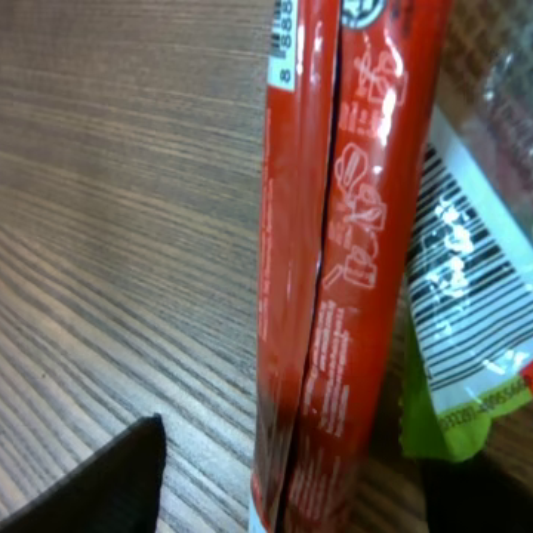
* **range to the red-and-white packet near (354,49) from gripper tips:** 72 millimetres
